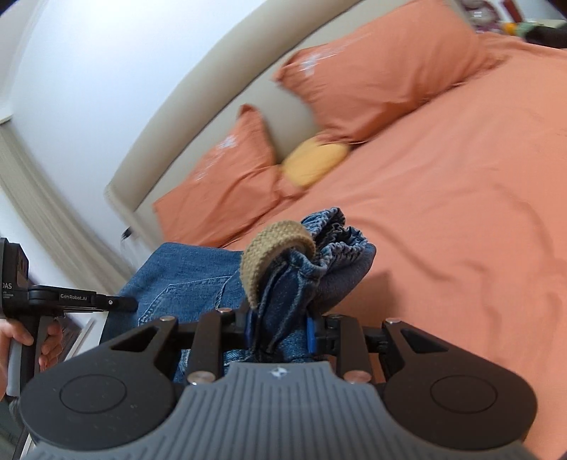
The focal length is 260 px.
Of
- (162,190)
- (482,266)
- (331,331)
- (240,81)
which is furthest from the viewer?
(162,190)

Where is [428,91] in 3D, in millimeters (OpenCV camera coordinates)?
(430, -442, 564)

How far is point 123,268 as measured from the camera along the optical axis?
167.1cm

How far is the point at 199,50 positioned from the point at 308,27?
0.526 metres

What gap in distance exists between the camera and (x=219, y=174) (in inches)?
33.84

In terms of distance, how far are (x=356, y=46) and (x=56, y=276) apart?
7.465 feet

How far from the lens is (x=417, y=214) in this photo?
1.208 ft

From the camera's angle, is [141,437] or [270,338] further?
[270,338]

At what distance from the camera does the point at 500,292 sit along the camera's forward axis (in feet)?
0.651

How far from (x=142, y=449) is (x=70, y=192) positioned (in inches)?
87.27

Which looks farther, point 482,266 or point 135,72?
point 135,72

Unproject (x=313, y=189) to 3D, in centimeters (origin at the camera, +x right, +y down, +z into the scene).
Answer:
(9.8, -16.0, 72.0)

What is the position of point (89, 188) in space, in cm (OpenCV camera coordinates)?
(-133.0, -40.2, 146.1)

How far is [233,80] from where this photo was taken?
897 millimetres

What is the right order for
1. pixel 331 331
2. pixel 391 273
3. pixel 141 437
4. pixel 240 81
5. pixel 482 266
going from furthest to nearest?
pixel 240 81 > pixel 391 273 > pixel 482 266 > pixel 331 331 > pixel 141 437

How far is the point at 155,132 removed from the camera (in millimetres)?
1078

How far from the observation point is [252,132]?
86.6 centimetres

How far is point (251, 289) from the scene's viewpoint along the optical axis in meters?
0.109

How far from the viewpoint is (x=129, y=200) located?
1320 millimetres

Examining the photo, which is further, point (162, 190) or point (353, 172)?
point (162, 190)

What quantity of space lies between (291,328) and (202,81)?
1.135 meters

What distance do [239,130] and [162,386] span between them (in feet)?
3.090

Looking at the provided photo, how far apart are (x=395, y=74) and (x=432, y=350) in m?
0.786
